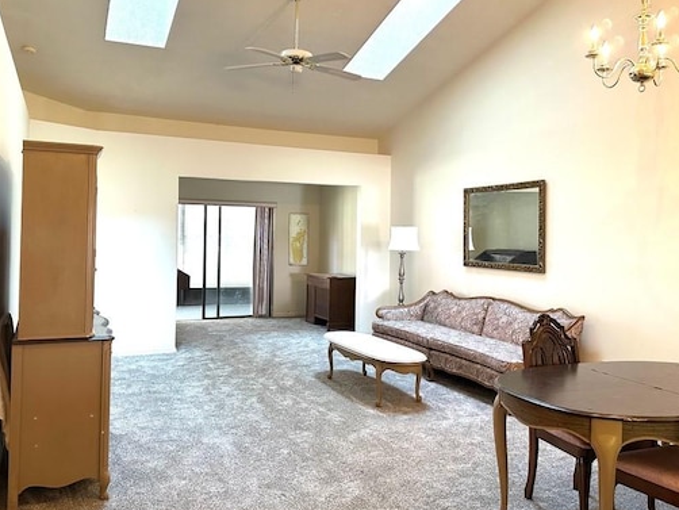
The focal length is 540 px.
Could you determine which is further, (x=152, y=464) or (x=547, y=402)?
(x=152, y=464)

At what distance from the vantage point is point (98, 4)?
4.53m

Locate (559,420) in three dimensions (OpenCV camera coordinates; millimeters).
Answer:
(860, 644, 2150)

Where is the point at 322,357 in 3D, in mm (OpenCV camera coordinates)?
(-197, 1195, 6401)

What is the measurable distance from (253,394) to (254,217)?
5.14m

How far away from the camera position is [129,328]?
6.41 meters

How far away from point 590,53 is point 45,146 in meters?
2.87

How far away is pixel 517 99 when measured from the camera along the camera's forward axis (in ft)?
18.2

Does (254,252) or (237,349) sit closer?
(237,349)

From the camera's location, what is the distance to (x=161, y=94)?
20.6 feet

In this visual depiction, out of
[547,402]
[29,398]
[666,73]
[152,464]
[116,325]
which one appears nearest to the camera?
[547,402]

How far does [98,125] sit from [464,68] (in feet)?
14.5

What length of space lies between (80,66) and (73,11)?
3.23ft

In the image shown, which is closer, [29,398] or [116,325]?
[29,398]

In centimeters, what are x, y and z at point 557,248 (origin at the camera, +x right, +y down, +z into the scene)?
(206, -7, 511)

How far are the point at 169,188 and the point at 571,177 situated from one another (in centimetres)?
449

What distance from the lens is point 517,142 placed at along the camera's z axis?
555 centimetres

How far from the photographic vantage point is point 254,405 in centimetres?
455

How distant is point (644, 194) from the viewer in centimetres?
424

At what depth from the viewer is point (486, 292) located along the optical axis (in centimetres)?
603

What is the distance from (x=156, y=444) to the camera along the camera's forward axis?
366 cm

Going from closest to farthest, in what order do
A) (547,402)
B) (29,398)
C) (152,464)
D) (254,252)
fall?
(547,402), (29,398), (152,464), (254,252)

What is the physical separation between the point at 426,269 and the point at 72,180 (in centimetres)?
498
